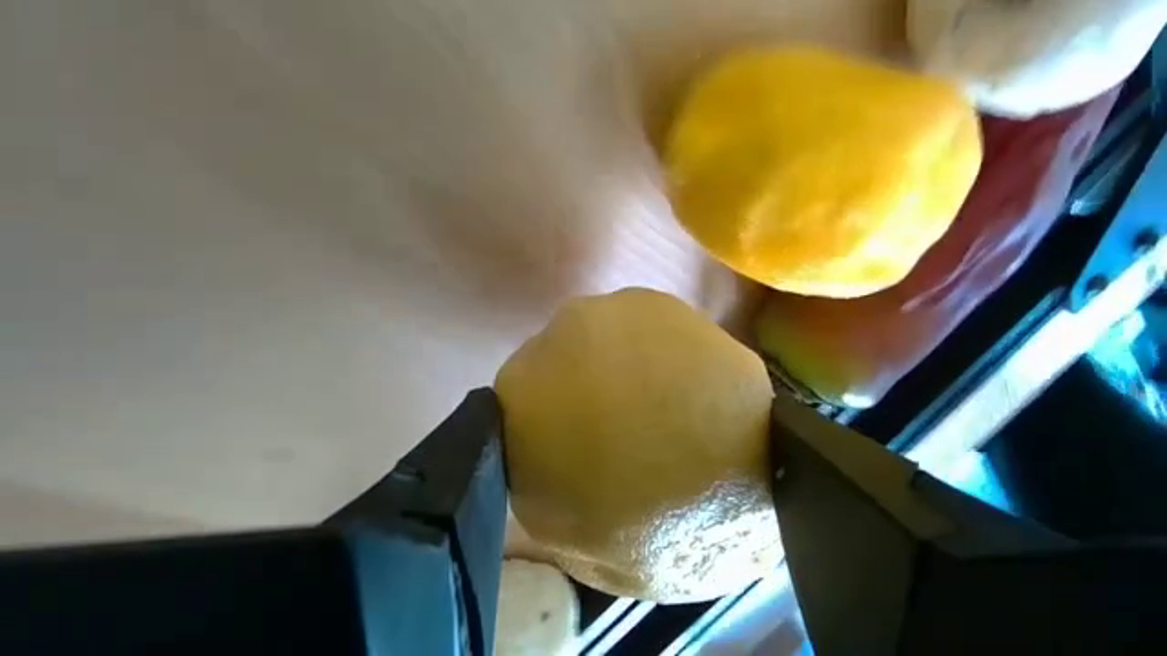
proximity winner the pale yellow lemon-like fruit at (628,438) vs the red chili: The pale yellow lemon-like fruit.
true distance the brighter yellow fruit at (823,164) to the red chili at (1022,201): 3 inches.
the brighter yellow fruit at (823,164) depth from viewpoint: 4 inches.
